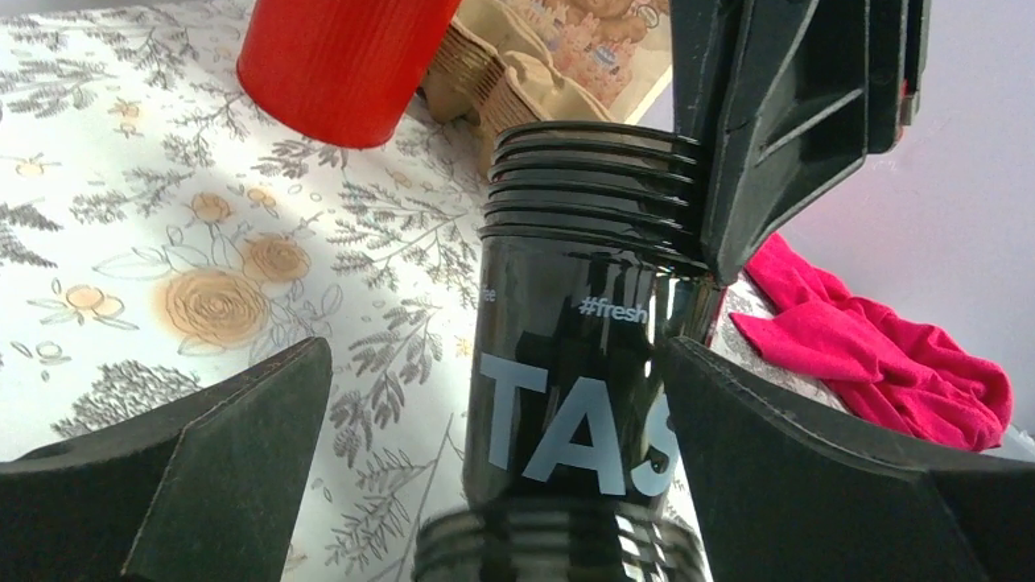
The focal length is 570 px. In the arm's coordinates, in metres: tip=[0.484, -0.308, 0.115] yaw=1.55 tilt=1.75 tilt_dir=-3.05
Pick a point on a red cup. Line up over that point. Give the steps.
Red cup: pixel (354, 8)
Spot straight below the gripper: (361, 513)
Error right in the image ≈ -0.085 m
Error up in the image ≈ 0.213 m
Image right, in the arm's axes = (cos(yaw), sin(yaw)) = (cos(1.55), sin(1.55)) = (0.021, 1.000)
Image up, in the arm's axes = (-sin(yaw), cos(yaw)) = (-1.000, 0.021)
Move = error right × image right + error up × image up = -0.085 × (0.021, 1.000) + 0.213 × (-1.000, 0.021) = (-0.215, -0.081) m
Goal = tip + move = (0.484, -0.308) + (-0.215, -0.081) = (0.269, -0.389) m
Length of the move = √((-0.215)² + (-0.081)²) = 0.230 m
Already lined up (within 0.02 m)? 0.230 ≥ 0.02, so no
